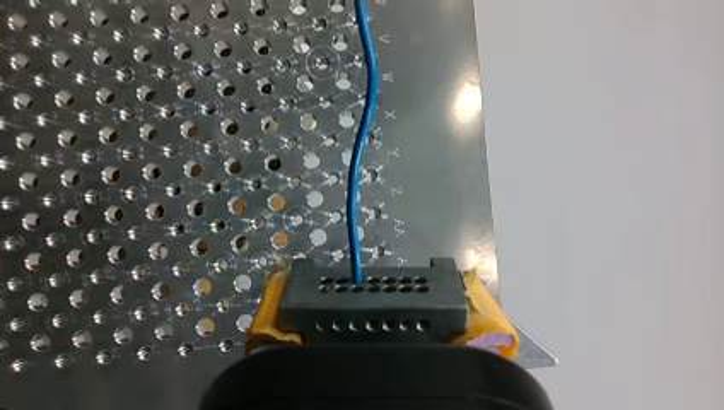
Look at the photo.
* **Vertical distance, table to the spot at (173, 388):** 1.5 cm.
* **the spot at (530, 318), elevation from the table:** 0.0 cm.
